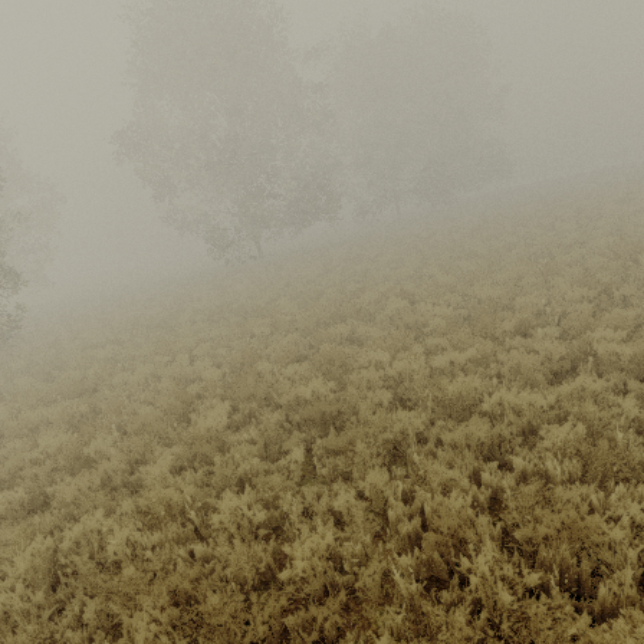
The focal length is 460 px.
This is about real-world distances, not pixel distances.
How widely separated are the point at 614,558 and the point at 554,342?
4.18 meters

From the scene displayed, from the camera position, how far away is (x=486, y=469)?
525 cm

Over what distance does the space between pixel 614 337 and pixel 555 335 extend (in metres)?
1.23

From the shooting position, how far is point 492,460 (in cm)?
569

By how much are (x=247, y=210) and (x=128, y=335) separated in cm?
1574

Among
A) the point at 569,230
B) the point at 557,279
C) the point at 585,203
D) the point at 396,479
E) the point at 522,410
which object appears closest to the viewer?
the point at 396,479

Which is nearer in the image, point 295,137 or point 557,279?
point 557,279

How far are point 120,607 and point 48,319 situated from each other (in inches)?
1044

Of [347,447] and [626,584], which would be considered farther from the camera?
[347,447]

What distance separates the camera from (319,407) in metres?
6.81

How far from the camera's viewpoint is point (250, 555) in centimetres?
426

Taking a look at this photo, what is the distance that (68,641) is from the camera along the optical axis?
370 centimetres

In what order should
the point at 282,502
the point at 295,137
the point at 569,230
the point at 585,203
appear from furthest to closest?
1. the point at 295,137
2. the point at 585,203
3. the point at 569,230
4. the point at 282,502

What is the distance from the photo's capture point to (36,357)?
15.9 metres

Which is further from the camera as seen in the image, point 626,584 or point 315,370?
point 315,370

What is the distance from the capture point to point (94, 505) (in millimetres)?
6002

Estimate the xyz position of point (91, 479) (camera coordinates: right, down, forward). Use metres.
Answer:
(-3.57, 2.44, 6.70)

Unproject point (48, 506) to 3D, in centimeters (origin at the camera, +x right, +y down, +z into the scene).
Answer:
(-422, 286, 660)

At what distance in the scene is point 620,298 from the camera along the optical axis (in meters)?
9.79
